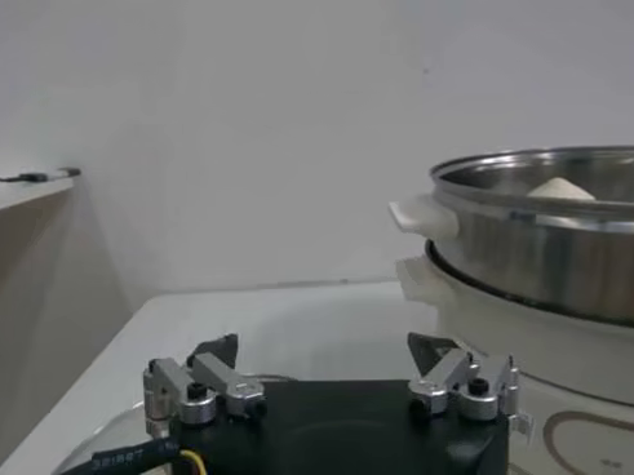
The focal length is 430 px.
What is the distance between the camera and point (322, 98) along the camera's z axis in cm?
62.2

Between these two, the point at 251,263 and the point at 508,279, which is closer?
the point at 508,279

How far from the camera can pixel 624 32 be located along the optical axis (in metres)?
0.595

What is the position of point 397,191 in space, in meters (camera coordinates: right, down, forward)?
(0.123, -0.071, 0.660)

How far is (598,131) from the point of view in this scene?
634mm

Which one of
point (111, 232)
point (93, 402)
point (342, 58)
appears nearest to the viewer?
point (93, 402)

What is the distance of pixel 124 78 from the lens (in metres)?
0.615

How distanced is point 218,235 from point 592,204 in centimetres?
54.0

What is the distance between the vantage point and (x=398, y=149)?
643 millimetres

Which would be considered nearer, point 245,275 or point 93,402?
point 93,402

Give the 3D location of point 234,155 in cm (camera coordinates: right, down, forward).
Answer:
(-12.7, -12.5, 64.5)

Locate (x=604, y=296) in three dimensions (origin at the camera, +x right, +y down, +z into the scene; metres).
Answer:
(0.164, 0.033, 0.245)

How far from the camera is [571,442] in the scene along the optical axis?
10.89 inches

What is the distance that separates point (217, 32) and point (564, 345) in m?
0.570

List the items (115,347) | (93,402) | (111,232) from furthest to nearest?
(111,232), (115,347), (93,402)

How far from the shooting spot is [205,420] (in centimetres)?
15.1

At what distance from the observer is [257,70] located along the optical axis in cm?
61.2

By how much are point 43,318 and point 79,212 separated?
0.692 ft

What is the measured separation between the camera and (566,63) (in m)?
0.607

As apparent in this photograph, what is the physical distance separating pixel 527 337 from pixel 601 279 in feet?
0.205

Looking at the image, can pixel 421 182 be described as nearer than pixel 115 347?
No

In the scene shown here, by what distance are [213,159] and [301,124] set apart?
144 millimetres

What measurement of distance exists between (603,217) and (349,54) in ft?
1.508
